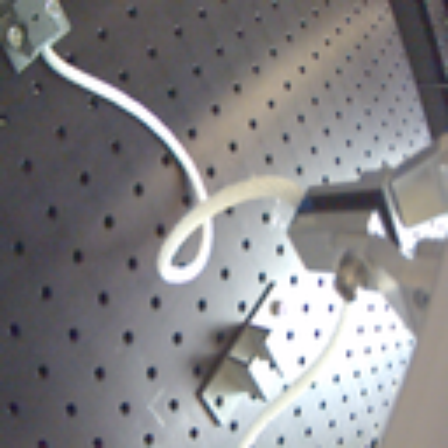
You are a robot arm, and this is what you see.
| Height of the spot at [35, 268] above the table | 0.0 in |
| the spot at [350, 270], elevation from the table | 5.8 in |
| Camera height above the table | 8.4 in |
